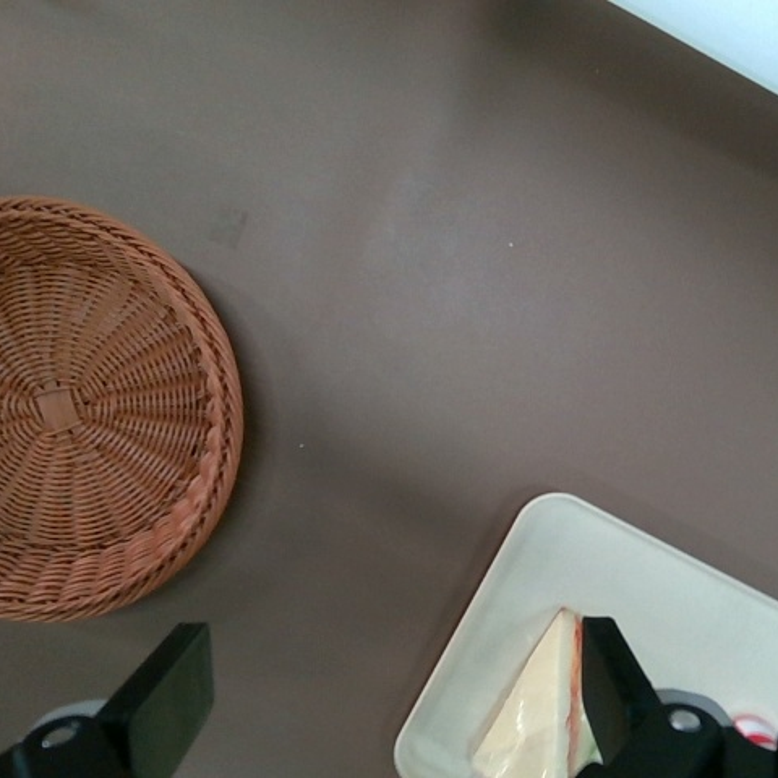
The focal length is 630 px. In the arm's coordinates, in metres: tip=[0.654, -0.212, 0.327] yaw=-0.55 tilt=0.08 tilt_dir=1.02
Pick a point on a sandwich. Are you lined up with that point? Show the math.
Sandwich: at (532, 715)
Where the gripper would land: (421, 430)
Offset right in the image ≈ 0.086 m
Offset up in the image ≈ -0.229 m
Image right, in the arm's axes = (cos(yaw), sin(yaw)) = (cos(-0.55), sin(-0.55)) = (0.853, -0.523)
Image up, in the arm's axes = (-sin(yaw), cos(yaw)) = (0.523, 0.853)
Move = offset right × image right + offset up × image up = 0.086 × (0.853, -0.523) + (-0.229) × (0.523, 0.853) = (-0.046, -0.240) m
Goal = tip + move = (0.654, -0.212) + (-0.046, -0.240) = (0.608, -0.452) m
Distance to move = √((-0.046)² + (-0.240)²) = 0.244 m
Lined up (within 0.02 m)? 0.244 ≥ 0.02, so no
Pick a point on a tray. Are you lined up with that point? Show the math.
Tray: at (679, 600)
Where the gripper would land: (421, 430)
Offset right in the image ≈ 0.202 m
Offset up in the image ≈ -0.135 m
Image right, in the arm's axes = (cos(yaw), sin(yaw)) = (cos(-0.55), sin(-0.55)) = (0.853, -0.523)
Image up, in the arm's axes = (-sin(yaw), cos(yaw)) = (0.523, 0.853)
Move = offset right × image right + offset up × image up = 0.202 × (0.853, -0.523) + (-0.135) × (0.523, 0.853) = (0.102, -0.221) m
Goal = tip + move = (0.654, -0.212) + (0.102, -0.221) = (0.756, -0.433) m
Distance to move = √(0.102² + (-0.221)²) = 0.243 m
Lined up (within 0.02 m)? 0.243 ≥ 0.02, so no
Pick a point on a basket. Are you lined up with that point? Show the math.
Basket: at (54, 404)
Where the gripper would land: (421, 430)
Offset right in the image ≈ -0.277 m
Offset up in the image ≈ 0.024 m
Image right, in the arm's axes = (cos(yaw), sin(yaw)) = (cos(-0.55), sin(-0.55)) = (0.853, -0.523)
Image up, in the arm's axes = (-sin(yaw), cos(yaw)) = (0.523, 0.853)
Move = offset right × image right + offset up × image up = -0.277 × (0.853, -0.523) + 0.024 × (0.523, 0.853) = (-0.224, 0.165) m
Goal = tip + move = (0.654, -0.212) + (-0.224, 0.165) = (0.430, -0.047) m
Distance to move = √((-0.224)² + 0.165²) = 0.278 m
Lined up (within 0.02 m)? 0.278 ≥ 0.02, so no
